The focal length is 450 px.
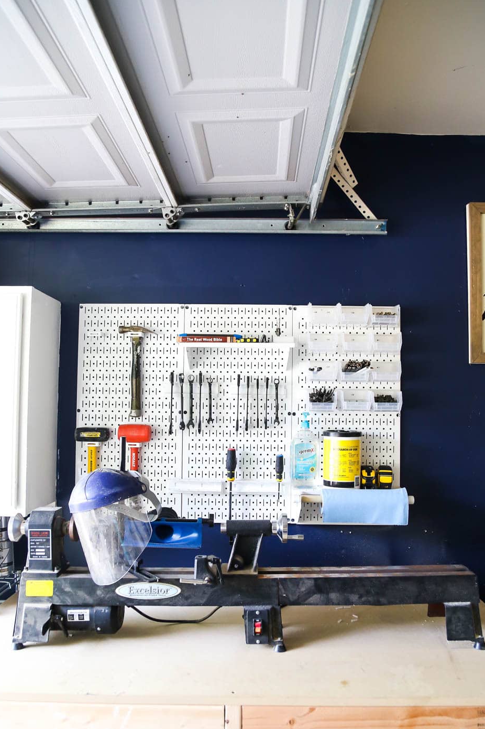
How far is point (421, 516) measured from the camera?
1.92 m

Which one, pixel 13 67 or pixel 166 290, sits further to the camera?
pixel 166 290

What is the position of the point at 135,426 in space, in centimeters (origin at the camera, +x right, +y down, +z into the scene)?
(-45, 26, 188)

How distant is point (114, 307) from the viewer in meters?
1.99

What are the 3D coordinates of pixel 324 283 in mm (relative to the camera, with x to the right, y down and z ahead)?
(369, -358, 2001)

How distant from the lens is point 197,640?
56.4 inches

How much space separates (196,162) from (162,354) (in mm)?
778

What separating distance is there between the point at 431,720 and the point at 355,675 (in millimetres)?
207

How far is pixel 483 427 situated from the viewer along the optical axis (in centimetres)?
196

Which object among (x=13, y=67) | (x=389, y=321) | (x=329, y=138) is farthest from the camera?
(x=389, y=321)

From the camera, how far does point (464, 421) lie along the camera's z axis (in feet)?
6.42

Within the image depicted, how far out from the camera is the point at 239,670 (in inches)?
49.8

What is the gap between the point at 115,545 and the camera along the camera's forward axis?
4.65ft

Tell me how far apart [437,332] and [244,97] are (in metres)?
1.26

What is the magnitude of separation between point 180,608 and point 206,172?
167 cm

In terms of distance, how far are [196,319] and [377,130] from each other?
118 centimetres

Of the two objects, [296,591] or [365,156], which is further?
[365,156]

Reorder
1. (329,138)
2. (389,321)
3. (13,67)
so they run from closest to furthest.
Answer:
1. (13,67)
2. (329,138)
3. (389,321)

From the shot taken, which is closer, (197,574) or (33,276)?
(197,574)

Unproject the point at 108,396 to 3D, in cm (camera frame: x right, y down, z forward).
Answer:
(-58, 14, 195)

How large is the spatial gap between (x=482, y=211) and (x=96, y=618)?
2205 millimetres

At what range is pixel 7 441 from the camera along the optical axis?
1662 mm

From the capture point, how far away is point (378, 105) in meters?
1.87
